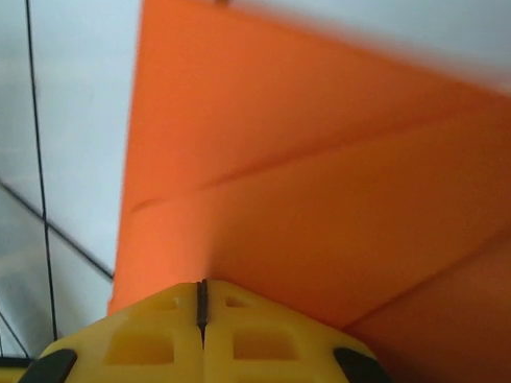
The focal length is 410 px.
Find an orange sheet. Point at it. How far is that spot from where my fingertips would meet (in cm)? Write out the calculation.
Where the fingertips would meet: at (203, 305), depth: about 9.3 cm
Orange sheet: at (310, 169), depth: about 6.8 cm
Forward = object depth - fingertip depth = 6.8 - 9.3 = -2.5 cm
Right of the fingertips: about 1.7 cm
Down from the fingertips: about -3.2 cm
Straight-line distance = sqrt(forward^2 + right^2 + down^2) = sqrt((-2.5)^2 + 1.7^2 + (-3.2)^2) = 4.4 cm
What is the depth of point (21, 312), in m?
0.226
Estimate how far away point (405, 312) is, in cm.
6.1
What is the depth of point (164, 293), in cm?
8.3
